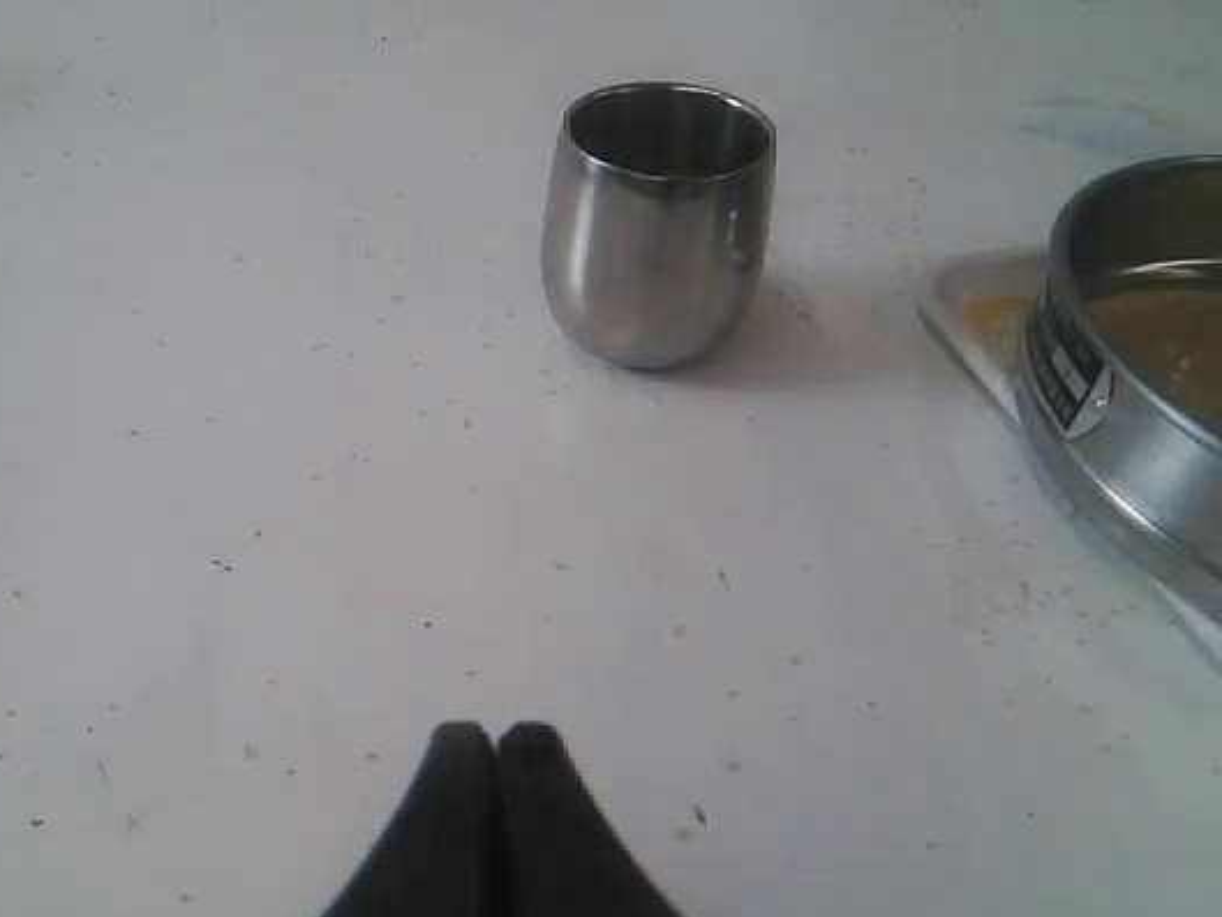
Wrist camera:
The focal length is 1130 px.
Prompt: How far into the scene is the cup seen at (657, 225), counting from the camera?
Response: 361 mm.

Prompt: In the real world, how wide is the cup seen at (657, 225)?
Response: 76 mm.

